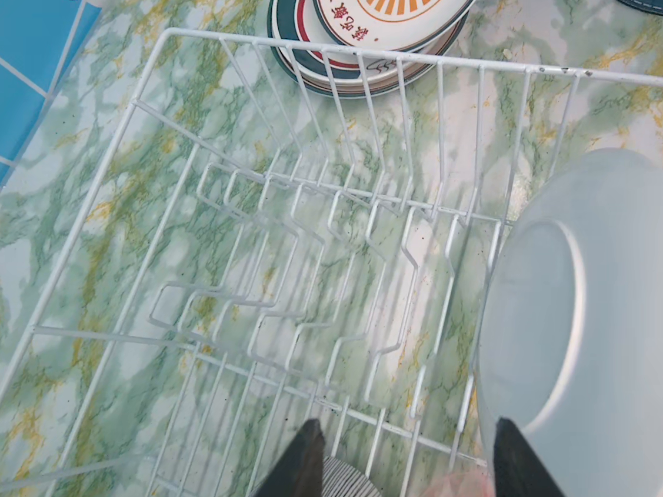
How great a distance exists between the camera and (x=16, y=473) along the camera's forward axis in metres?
0.400

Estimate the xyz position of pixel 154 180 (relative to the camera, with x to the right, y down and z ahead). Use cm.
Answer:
(-16.8, -6.5, 42.5)

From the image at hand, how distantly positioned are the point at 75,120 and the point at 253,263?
0.927ft

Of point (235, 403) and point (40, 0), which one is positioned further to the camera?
point (40, 0)

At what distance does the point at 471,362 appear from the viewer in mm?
279

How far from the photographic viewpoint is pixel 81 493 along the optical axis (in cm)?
37.3

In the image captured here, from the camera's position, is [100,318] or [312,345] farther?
[100,318]

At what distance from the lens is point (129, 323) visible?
39.5 cm

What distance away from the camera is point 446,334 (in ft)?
0.956

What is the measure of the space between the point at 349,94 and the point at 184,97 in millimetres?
188

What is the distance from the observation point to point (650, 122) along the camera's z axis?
26.4cm

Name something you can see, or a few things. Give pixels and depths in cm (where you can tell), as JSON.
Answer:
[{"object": "wire prongs", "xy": [305, 227]}, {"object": "white plate", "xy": [610, 326], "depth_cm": 13.1}, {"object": "dish rack", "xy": [426, 64]}]

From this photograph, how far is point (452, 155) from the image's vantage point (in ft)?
1.043

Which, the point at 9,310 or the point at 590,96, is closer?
the point at 590,96

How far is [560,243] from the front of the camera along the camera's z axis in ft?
0.522

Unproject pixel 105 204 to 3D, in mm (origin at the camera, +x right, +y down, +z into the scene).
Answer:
(-217, -44, 439)

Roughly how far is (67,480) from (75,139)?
30.7cm
